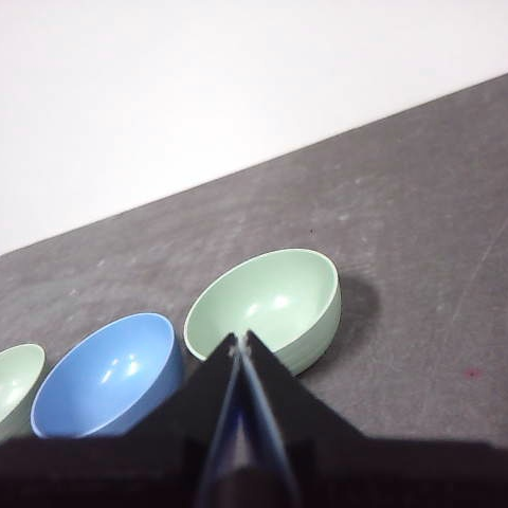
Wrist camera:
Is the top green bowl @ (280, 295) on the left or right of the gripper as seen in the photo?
right

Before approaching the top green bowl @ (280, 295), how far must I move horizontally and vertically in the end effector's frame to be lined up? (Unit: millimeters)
right 36 millimetres, down 118 millimetres

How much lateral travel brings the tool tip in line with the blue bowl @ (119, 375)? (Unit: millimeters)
left 117 millimetres

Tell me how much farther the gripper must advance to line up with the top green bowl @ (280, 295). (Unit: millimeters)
~268 millimetres

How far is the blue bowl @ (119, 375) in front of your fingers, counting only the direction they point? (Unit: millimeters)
~271 millimetres

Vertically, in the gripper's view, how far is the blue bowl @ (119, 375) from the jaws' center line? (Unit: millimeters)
down 205 millimetres

